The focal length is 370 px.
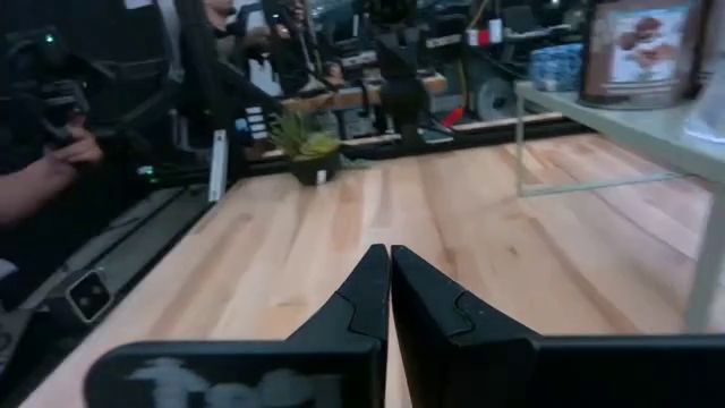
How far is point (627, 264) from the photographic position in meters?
0.346

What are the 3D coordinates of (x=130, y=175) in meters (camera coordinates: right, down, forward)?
(-0.505, -0.061, 0.801)

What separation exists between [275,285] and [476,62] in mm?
3558

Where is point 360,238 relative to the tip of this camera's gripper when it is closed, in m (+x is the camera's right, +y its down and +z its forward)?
(-0.011, 0.027, 0.361)

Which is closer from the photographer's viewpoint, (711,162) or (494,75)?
(711,162)

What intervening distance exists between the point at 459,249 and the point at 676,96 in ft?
0.757

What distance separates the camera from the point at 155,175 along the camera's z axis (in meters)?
0.812

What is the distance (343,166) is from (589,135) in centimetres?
46.9

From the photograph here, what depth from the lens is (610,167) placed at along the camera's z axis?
54.9 centimetres

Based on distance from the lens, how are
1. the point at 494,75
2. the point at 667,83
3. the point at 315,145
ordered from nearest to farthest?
the point at 667,83, the point at 315,145, the point at 494,75

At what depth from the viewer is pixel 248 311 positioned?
14.60 inches

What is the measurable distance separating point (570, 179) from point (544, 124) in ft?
0.834

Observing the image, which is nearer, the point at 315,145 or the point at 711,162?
the point at 711,162

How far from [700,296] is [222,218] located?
57.8 centimetres

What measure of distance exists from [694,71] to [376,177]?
455mm

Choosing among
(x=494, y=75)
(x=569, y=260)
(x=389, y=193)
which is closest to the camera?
(x=569, y=260)

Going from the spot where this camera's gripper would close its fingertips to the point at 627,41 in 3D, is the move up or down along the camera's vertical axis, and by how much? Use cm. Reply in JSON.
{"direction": "up", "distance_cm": 13.8}

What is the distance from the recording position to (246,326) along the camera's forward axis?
348 millimetres

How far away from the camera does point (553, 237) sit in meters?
0.406

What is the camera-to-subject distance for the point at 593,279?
334mm

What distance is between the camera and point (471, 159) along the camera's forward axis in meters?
0.673

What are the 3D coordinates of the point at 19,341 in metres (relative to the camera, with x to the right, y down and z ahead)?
(-0.351, 0.143, 0.375)

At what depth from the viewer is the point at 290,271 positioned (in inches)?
16.73

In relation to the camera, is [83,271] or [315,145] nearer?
[83,271]

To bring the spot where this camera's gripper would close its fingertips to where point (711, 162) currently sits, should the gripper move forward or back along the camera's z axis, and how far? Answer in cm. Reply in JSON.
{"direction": "forward", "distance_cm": 7.7}

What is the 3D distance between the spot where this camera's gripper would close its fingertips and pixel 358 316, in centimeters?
4.5

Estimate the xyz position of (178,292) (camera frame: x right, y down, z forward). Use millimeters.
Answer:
(-209, 103, 418)
